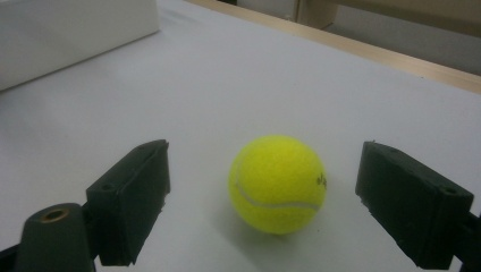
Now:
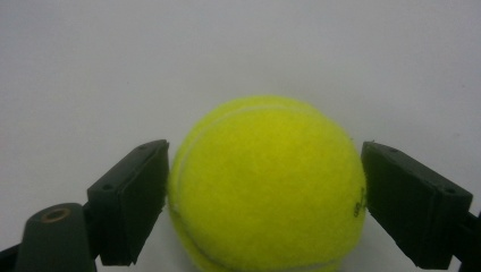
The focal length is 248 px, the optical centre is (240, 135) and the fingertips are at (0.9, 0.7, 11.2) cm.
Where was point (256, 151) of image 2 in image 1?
[274, 152]
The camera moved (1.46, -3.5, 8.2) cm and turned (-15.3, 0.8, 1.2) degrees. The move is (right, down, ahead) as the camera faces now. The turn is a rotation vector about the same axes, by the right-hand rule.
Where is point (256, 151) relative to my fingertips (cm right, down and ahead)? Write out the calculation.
Match in image 1: (274, 152)
Lens distortion: small
Corrected for the turn = (274, 152) rotated by (15.3, -0.8, -1.2) degrees = (271, 84)
Parallax in y = 84 - 151 = -67 px
Pixels from centre = 84 - 135 = -51 px
Depth = (focal length · move down - pixels from centre · move ahead) / parallax = (248 · (-3.5) - (-51) · 8.2) / (-67) = (-868 - (-418.2)) / (-67) = -449.8 / (-67) = 6.7 cm
Right of the camera = (x - centre x) · depth / focal length = (256 - 240) · 6.7 / 248 = 0.4 cm
Down from the camera = (y - centre y) · depth / focal length = (151 - 135) · 6.7 / 248 = 0.4 cm
From the fingertips = (right, down, depth) - fingertips = (0.4, 0.4, 6.7) - (0.9, 0.7, 11.2) = (-0.5, -0.3, -4.5) cm
If I closed now, would that point be between the fingertips? maybe
